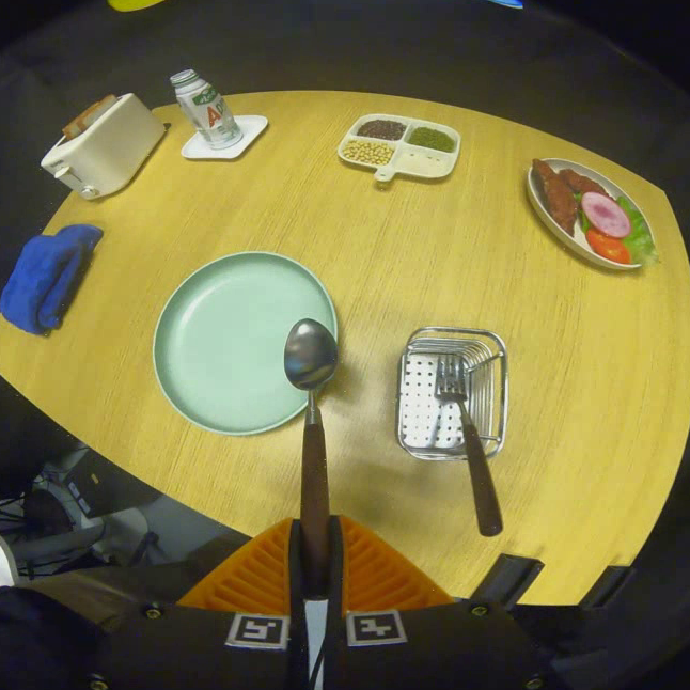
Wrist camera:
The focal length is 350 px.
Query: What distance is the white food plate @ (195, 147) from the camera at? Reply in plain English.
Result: Its depth is about 0.430 metres.
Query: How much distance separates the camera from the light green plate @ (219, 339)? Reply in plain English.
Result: Close to 0.373 metres.
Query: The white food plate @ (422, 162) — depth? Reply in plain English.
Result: It's 0.347 metres away.
